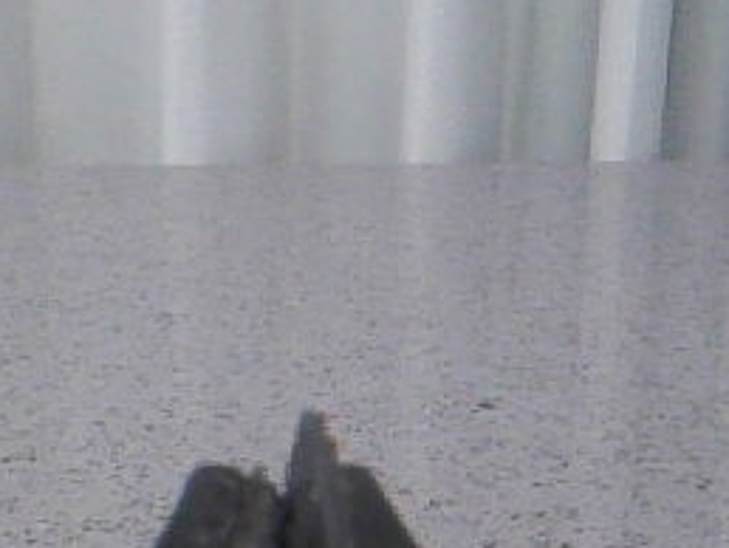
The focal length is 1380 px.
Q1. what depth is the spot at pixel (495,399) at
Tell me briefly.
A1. The depth is 0.45 meters.

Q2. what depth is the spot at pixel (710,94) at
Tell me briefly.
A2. The depth is 0.79 meters.

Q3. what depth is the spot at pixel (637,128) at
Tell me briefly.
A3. The depth is 0.77 meters.

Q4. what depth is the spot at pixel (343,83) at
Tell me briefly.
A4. The depth is 0.77 meters.

